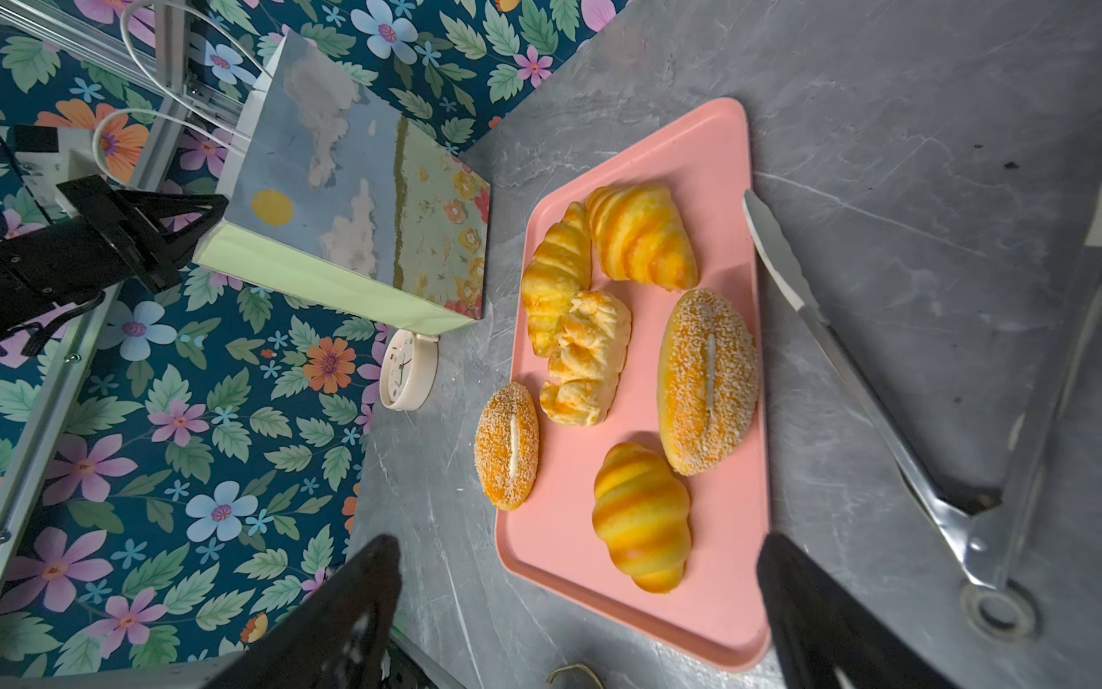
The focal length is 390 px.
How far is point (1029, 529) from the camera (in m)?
0.17
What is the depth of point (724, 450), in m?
0.23
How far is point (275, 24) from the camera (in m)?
0.56
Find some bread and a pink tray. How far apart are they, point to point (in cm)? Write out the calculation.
Bread: pixel (709, 355), depth ≈ 22.8 cm
Pink tray: pixel (709, 618), depth ≈ 24.5 cm
Gap across the image ≈ 15.7 cm
Depth gap = 24.5 − 22.8 = 1.7 cm
Straight-line distance = √(gap across the image² + depth gap²) = √(15.7² + 1.7²) = 15.8 cm
